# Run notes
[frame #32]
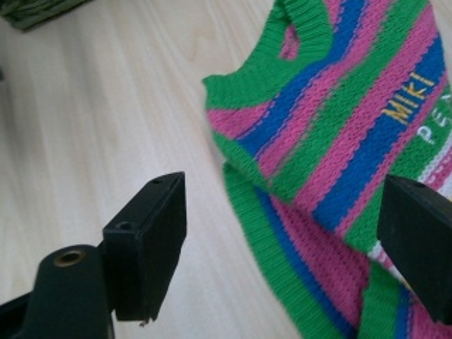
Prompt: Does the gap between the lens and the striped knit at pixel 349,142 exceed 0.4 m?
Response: No

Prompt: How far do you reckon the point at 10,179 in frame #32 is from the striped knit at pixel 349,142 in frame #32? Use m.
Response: 0.244 m

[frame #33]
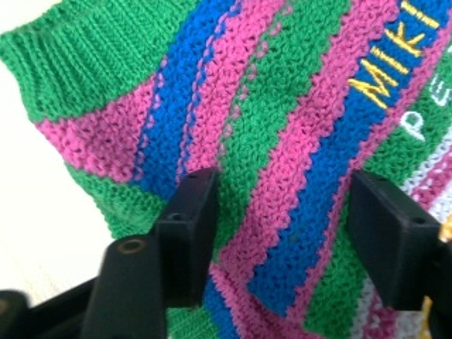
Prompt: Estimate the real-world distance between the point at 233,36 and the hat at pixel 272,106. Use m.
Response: 0.025 m

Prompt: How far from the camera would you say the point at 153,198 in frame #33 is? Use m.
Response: 0.096 m

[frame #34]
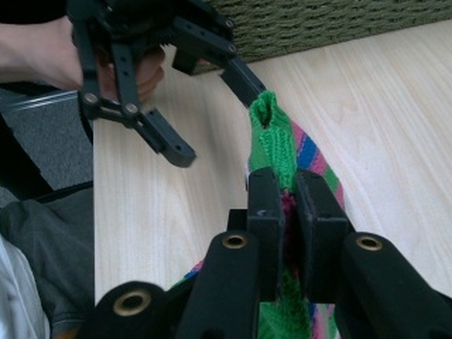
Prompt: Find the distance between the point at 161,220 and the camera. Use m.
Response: 0.265 m

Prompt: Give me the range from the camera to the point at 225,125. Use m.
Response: 0.304 m

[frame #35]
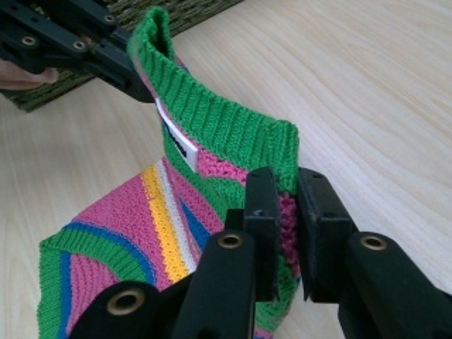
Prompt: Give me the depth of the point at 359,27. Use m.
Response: 0.298 m

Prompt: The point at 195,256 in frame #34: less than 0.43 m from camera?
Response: Yes

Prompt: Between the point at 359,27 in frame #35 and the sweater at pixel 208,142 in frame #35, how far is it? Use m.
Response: 0.239 m

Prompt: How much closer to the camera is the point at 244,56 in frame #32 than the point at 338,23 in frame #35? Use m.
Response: 0.084 m

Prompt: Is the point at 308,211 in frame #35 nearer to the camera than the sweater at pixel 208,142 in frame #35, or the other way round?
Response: The point at 308,211 in frame #35

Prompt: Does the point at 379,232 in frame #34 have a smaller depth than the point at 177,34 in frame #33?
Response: No

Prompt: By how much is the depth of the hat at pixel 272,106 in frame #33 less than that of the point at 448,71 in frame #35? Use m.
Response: 0.153 m

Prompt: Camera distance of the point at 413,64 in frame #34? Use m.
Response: 0.306 m

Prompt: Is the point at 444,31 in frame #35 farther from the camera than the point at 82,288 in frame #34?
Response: No

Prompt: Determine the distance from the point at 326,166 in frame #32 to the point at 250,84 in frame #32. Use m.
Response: 0.069 m

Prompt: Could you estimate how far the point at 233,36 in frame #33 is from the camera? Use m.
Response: 0.095 m

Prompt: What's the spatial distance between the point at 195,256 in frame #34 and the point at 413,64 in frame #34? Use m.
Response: 0.291 m

